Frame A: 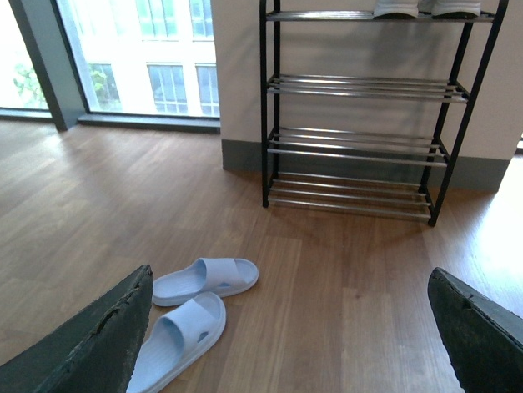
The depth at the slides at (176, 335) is 610 millimetres.
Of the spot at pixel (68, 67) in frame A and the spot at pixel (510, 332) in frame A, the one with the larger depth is the spot at pixel (68, 67) in frame A.
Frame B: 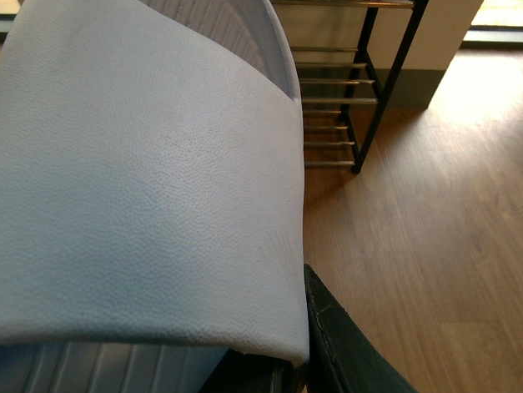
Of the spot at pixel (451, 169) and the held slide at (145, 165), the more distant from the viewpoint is the spot at pixel (451, 169).
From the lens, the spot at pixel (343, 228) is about 659 millimetres away.
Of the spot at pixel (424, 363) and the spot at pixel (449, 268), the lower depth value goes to the spot at pixel (424, 363).
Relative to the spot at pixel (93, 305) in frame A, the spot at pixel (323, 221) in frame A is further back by 904 millimetres.
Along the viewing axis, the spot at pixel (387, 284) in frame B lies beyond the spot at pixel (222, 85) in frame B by 522 millimetres.
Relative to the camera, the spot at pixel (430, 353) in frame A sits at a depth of 618 millimetres.
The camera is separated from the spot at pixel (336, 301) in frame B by 74 millimetres.
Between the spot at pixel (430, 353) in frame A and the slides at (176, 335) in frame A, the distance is 479 millimetres.
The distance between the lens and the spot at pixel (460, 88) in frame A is 863 millimetres.
